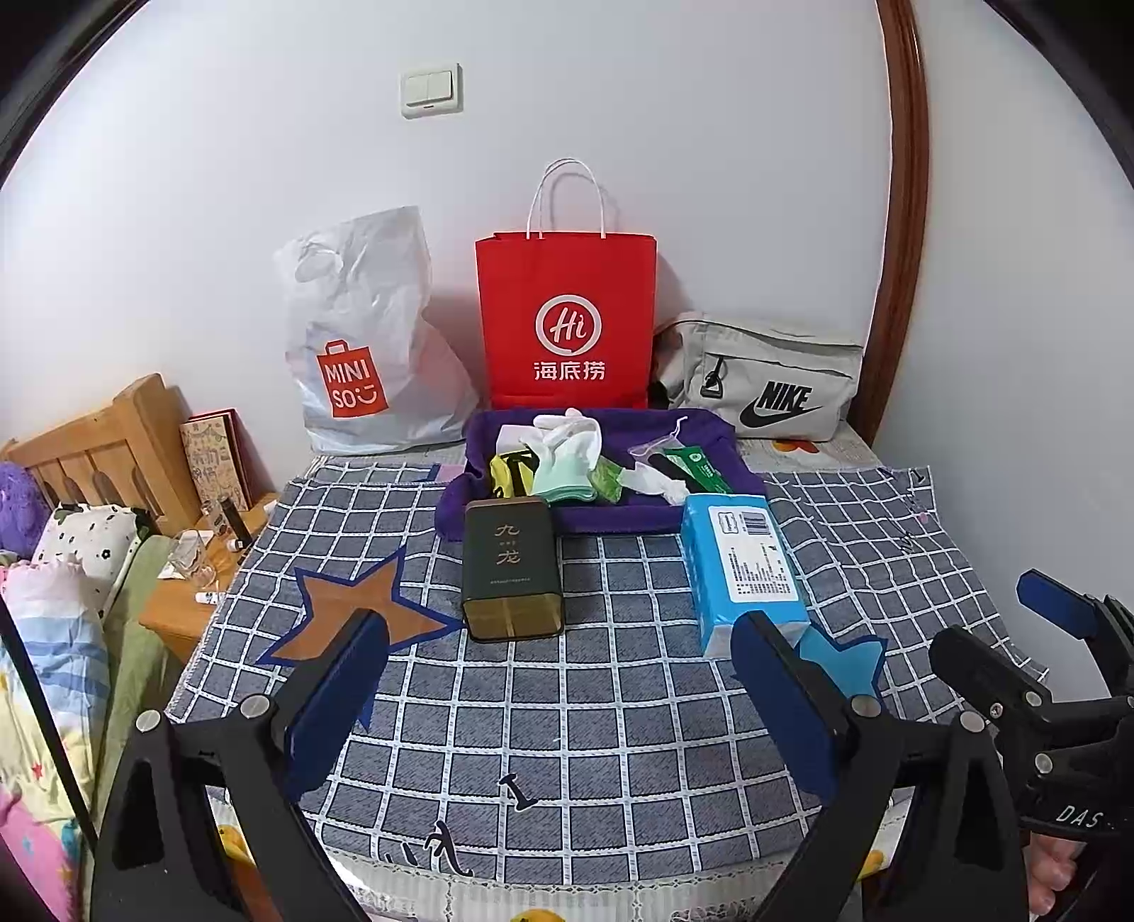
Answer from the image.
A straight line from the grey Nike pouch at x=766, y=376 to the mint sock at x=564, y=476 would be 350 millimetres long.
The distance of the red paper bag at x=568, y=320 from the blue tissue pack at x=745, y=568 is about 376 millimetres.
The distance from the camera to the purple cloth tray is 556 millimetres.
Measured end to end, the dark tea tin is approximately 133 millimetres.
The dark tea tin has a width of 79 millimetres.
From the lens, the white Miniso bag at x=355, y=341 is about 449 millimetres away.
